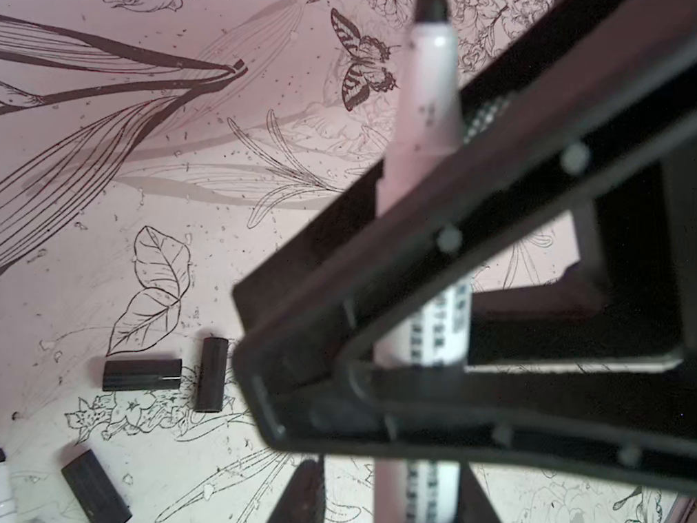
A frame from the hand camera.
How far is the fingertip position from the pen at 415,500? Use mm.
22 mm
